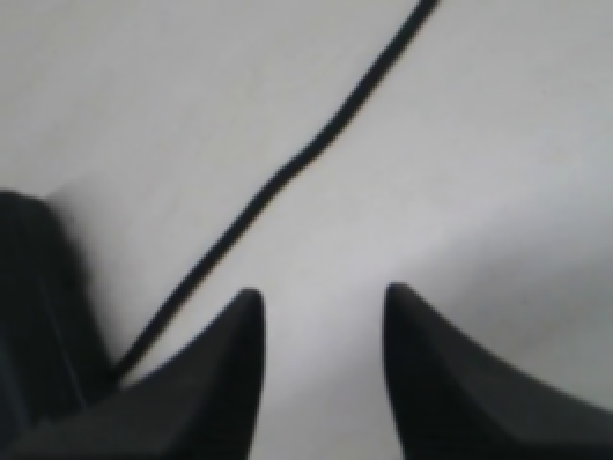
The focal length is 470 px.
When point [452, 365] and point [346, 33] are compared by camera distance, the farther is point [346, 33].
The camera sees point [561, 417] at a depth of 0.060 m.
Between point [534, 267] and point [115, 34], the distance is 0.263 m.
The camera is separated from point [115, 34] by 0.287 m.
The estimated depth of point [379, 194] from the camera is 0.224 m.
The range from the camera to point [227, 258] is 0.249 m.
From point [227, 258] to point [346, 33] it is 0.130 m.
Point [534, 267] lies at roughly 0.199 m from the camera.
